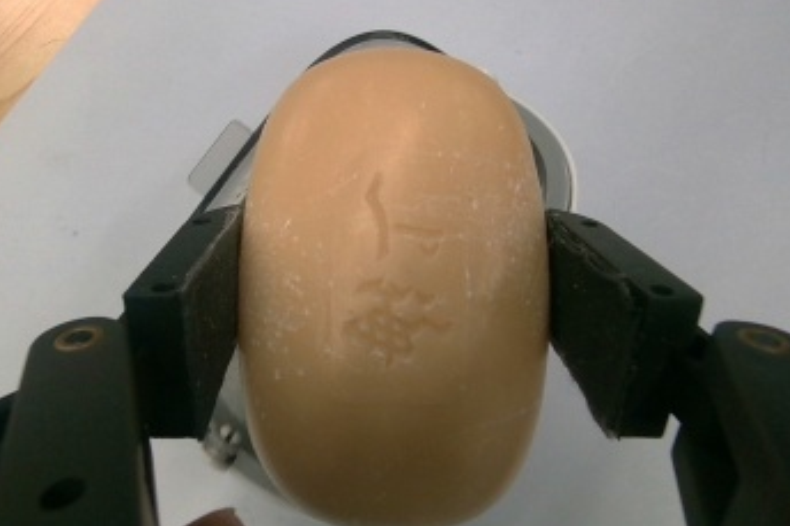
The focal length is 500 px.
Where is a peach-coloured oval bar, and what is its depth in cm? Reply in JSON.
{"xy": [393, 249], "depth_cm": 8.3}
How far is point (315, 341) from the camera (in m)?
0.084
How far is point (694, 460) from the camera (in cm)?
7.0
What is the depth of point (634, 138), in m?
0.188
